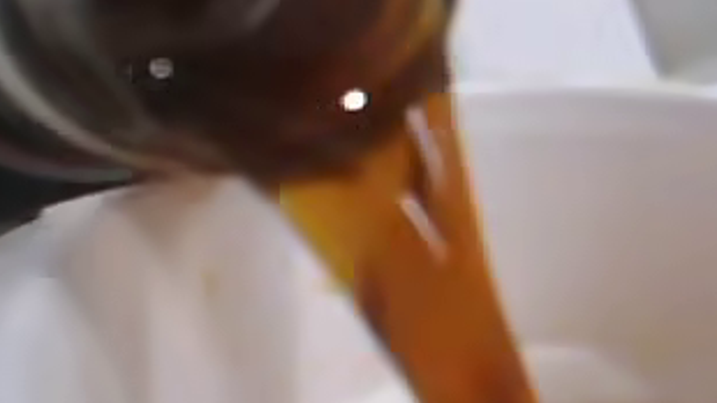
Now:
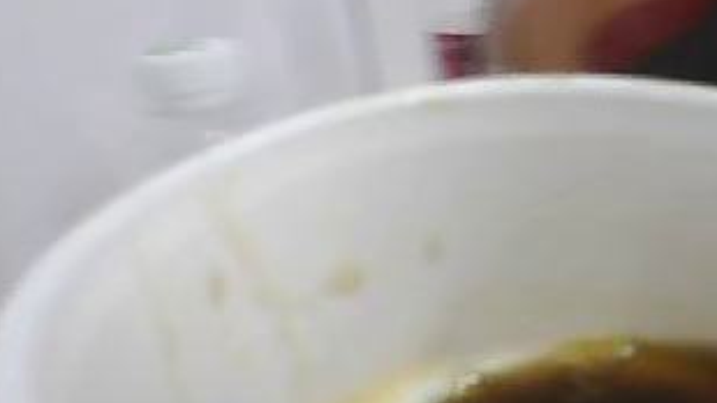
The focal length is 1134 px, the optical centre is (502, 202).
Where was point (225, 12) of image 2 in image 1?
out of view
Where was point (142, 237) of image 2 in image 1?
moved
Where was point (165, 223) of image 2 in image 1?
moved
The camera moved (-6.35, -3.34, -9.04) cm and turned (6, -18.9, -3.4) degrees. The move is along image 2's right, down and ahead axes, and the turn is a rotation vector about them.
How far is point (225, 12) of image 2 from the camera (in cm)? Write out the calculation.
Match in image 1: out of view, so can't triangulate
Estimated depth: about 51.3 cm
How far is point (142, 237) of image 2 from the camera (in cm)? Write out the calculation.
Match in image 1: it moved, so can't triangulate
Estimated depth: about 8.2 cm
